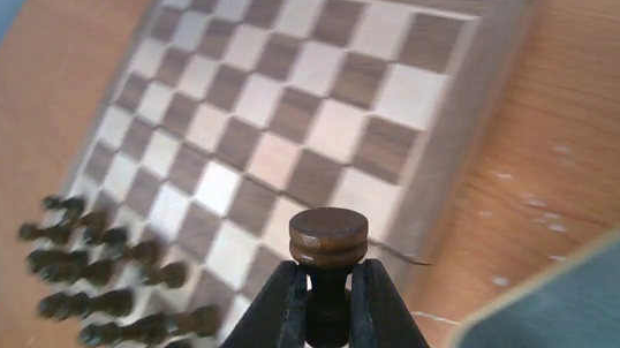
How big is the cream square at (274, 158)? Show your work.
Physical size ≈ 2.7 cm
Endpoints: (264, 181), (284, 138)
Size in the image = √((284 - 264)² + (181 - 138)²) = 47 px
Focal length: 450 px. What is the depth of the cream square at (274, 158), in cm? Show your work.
Depth = focal length · physical size / size in the image = 450 · 2.7 / 47 = 25.9 cm
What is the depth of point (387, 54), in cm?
24.1
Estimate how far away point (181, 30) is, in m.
0.337
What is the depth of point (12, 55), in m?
0.532
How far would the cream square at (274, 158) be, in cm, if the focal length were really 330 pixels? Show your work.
Depth = focal length · physical size / size in the image = 330 · 2.7 / 47 = 19.0 cm
